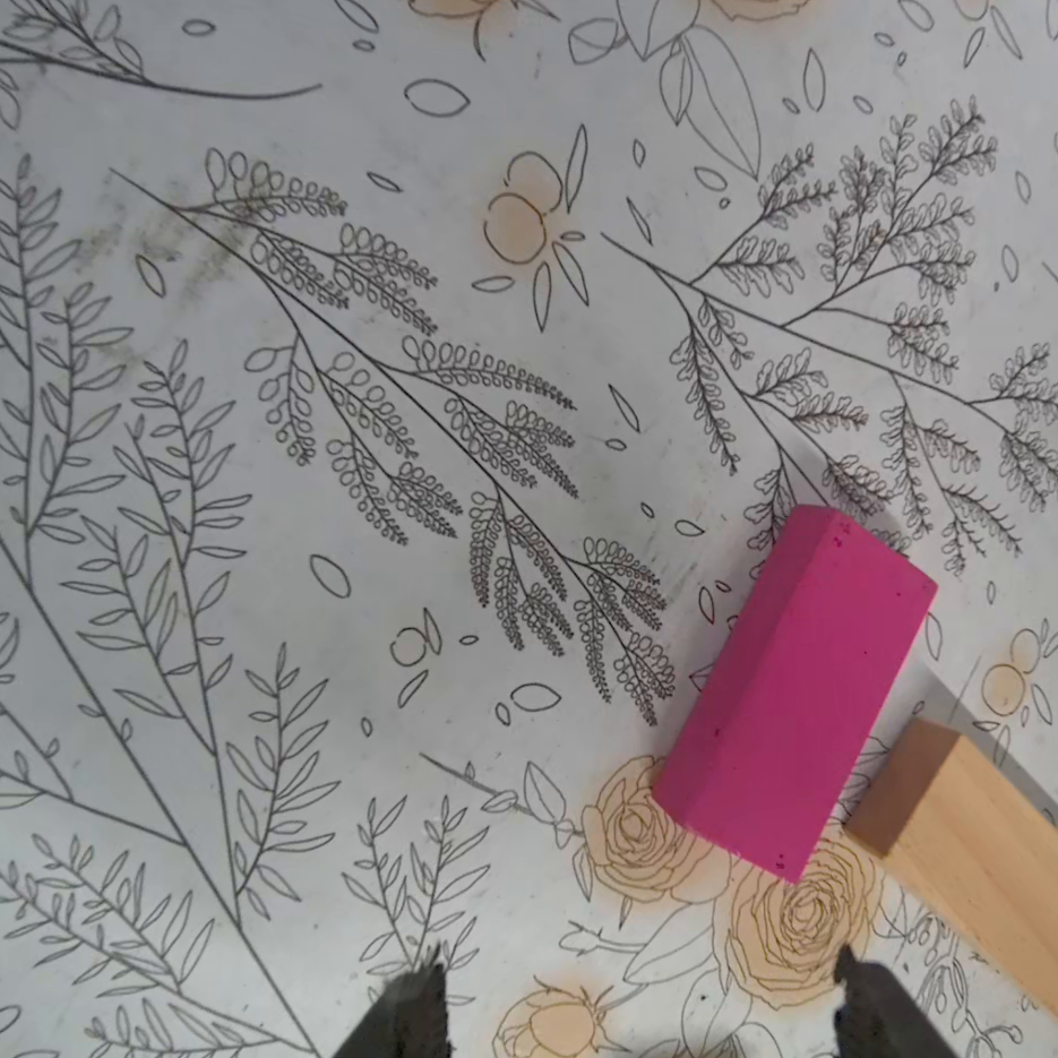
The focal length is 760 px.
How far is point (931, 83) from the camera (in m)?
0.15
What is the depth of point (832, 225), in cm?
14.8
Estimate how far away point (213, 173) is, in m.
0.11
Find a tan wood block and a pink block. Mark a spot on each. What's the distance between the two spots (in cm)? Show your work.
Tan wood block: at (944, 819), depth: about 15.4 cm
Pink block: at (770, 743), depth: about 13.7 cm
Difference across the image: about 4.2 cm
Depth difference = 15.4 - 13.7 = 1.7 cm
Distance = sqrt(difference across the image^2 + depth difference^2) = sqrt(4.2^2 + 1.7^2) = 4.5 cm
